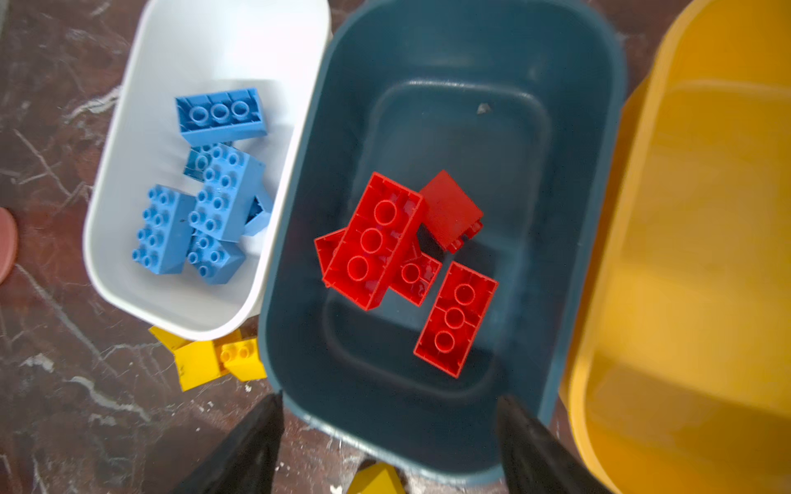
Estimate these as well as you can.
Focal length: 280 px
> Could you tell me the side and height adjustment to line the gripper up with the dark teal tub at <479, 89> (inches)?
Right by 2.6 inches, up by 3.7 inches.
> left/right distance from the fingertips to the yellow lego at <240, 359>
Give it in inches.
Left by 4.4 inches.
> Under 10 inches from my fingertips to the yellow tub at <677, 390>?
Yes.
